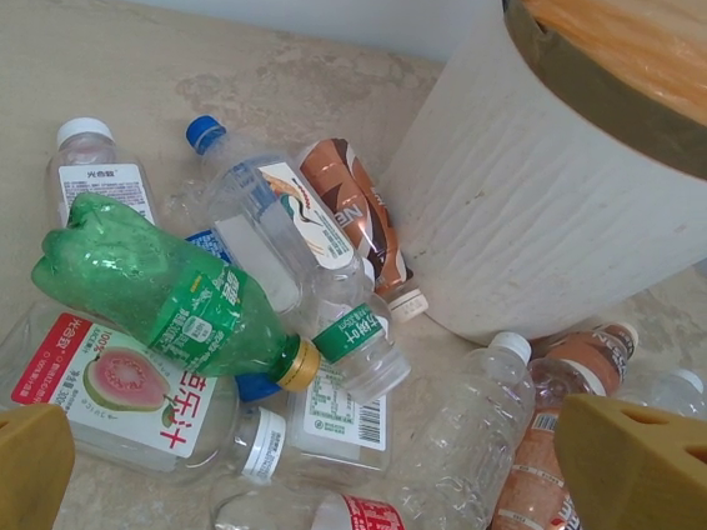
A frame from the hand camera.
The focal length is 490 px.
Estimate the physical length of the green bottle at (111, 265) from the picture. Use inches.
about 6.3 inches
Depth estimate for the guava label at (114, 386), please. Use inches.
about 9.8 inches
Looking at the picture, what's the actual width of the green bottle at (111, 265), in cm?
about 5.7 centimeters
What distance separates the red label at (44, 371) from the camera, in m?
about 0.243 meters
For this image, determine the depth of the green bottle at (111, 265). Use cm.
about 23.7 centimeters
